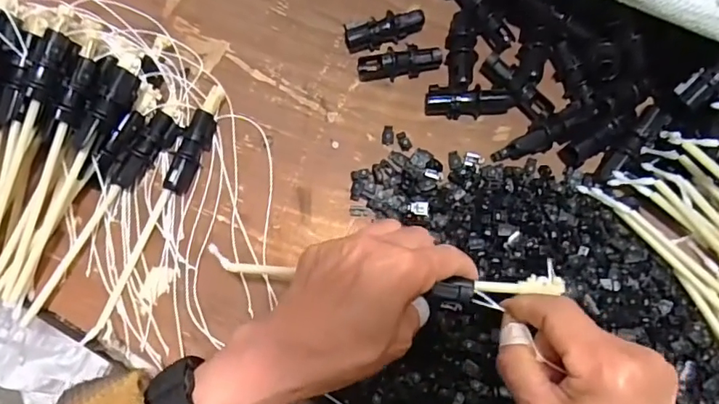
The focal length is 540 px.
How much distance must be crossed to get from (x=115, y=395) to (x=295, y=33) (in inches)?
12.84

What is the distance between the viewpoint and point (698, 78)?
0.38 metres

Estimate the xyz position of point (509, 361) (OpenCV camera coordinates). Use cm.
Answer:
(7.7, 8.2, 28.0)

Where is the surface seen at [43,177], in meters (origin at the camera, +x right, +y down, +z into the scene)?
(-0.227, -0.017, 0.390)

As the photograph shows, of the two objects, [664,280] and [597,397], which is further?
[664,280]

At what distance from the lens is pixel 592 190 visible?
0.41 meters

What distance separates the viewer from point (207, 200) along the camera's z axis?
42.4 cm

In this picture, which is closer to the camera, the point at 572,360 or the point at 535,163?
the point at 572,360

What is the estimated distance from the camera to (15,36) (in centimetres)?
37.2

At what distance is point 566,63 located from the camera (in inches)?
17.11

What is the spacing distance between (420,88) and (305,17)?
0.12 m

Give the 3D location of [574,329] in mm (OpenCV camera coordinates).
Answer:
(102, 60, 258)

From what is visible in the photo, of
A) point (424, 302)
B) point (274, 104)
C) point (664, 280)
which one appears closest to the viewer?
point (424, 302)

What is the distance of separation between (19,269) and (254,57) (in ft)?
0.79

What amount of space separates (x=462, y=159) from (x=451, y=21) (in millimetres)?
123

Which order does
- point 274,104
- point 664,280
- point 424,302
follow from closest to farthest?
1. point 424,302
2. point 664,280
3. point 274,104

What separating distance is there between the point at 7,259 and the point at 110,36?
0.18 meters

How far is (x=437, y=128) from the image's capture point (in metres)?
0.44

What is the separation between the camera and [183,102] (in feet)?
1.45

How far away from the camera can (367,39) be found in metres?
0.45

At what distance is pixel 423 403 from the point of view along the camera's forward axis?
371 mm

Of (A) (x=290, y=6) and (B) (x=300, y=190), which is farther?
(A) (x=290, y=6)

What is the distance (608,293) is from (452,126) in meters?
0.17
